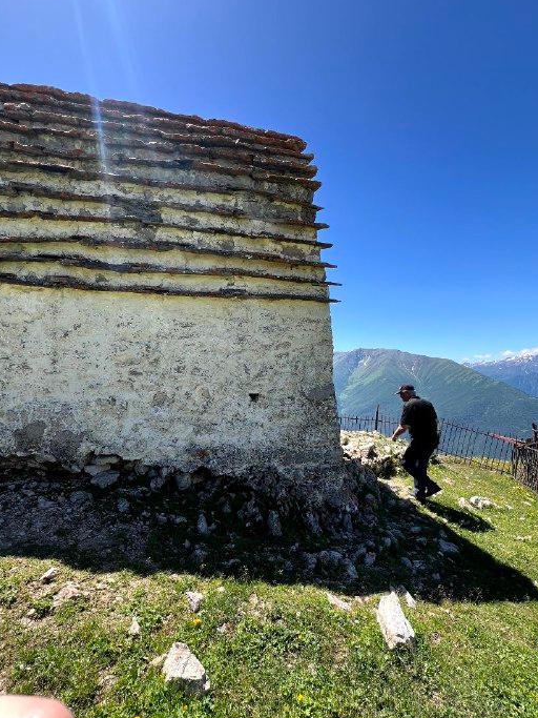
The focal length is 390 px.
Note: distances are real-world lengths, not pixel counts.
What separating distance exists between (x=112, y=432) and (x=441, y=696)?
229 inches

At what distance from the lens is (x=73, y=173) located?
7074 millimetres

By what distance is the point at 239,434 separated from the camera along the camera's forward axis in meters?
7.48

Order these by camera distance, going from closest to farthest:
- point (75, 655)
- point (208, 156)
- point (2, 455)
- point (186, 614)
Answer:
point (75, 655) < point (186, 614) < point (2, 455) < point (208, 156)

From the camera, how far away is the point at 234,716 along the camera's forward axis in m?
3.32

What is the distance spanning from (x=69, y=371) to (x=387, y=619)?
6090mm

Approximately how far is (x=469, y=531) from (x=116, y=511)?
23.2 ft

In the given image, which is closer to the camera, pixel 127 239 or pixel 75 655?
pixel 75 655

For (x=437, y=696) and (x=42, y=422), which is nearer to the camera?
(x=437, y=696)

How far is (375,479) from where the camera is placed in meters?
9.28

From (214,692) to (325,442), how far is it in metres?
4.99

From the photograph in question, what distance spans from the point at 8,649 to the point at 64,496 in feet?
8.87

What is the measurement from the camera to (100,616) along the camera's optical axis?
4.00 meters

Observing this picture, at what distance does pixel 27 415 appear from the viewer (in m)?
6.49

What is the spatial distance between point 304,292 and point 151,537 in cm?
537

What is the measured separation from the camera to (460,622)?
16.6ft

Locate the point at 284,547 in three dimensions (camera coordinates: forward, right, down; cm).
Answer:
(610, 24, 301)

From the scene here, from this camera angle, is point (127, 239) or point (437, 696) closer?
point (437, 696)

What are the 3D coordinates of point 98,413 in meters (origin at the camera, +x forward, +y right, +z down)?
(6.77, -3.02, 0.97)

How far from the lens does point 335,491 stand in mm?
7744

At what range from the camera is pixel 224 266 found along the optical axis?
7.66 meters

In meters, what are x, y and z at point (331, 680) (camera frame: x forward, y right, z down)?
(3.83, 0.63, 3.26)

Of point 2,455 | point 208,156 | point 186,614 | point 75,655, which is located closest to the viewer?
point 75,655
